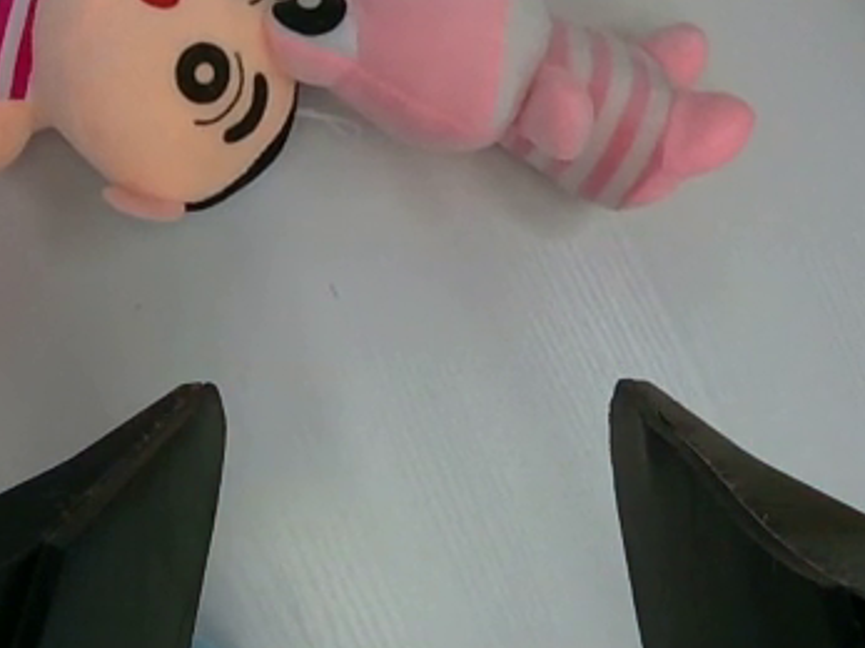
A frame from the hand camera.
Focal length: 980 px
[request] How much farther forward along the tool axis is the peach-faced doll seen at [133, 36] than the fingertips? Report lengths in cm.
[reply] 21.1 centimeters
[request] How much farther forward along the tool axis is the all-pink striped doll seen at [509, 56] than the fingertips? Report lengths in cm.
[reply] 22.4 centimeters
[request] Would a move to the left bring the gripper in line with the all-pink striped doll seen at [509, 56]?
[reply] no
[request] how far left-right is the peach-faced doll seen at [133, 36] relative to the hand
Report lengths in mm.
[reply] 101 millimeters to the left
